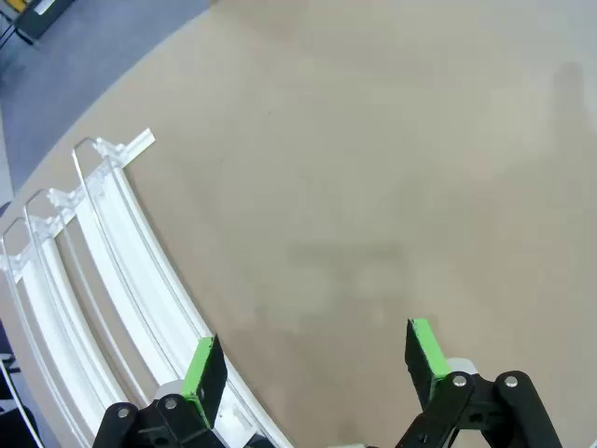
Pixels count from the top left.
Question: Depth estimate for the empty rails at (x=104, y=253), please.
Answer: I'd say 27 centimeters.

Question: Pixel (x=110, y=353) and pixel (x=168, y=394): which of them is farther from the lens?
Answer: Looks like pixel (x=110, y=353).

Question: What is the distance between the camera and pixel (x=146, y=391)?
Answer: 25 centimeters from the camera.

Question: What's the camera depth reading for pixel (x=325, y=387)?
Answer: Looks like 24 centimeters.

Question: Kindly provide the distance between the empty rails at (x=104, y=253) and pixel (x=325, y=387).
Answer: ~22 centimeters

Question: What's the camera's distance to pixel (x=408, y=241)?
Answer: That's 24 centimeters.

